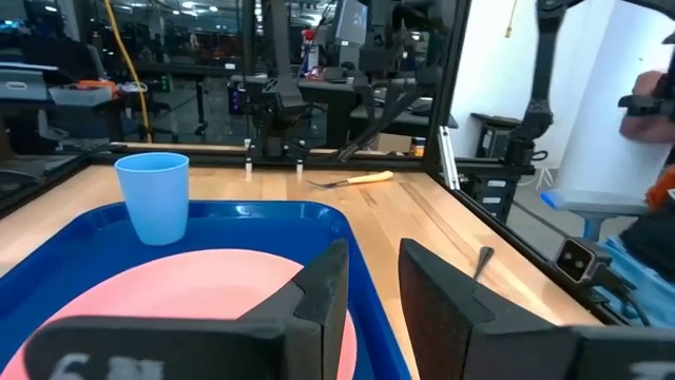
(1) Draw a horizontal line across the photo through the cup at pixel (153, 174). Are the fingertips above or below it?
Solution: The fingertips appear below the cup at pixel (153, 174) in the photo.
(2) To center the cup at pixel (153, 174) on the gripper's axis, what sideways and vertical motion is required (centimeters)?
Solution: The gripper should go 22.8cm to the left and 5.9cm down.
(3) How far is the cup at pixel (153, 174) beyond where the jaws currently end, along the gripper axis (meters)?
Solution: 0.280m or so.
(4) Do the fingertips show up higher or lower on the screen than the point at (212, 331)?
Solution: The fingertips are higher in the image.
